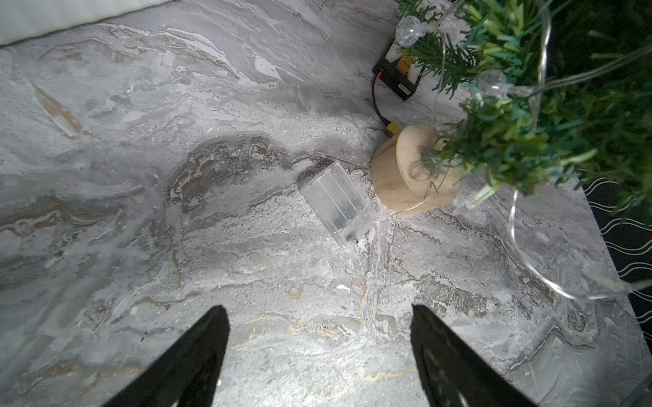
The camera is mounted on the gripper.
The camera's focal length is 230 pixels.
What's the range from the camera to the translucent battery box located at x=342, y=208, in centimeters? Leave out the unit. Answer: 23.6
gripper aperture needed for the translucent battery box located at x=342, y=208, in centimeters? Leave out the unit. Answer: 5.2
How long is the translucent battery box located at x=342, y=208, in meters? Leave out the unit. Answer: 0.077
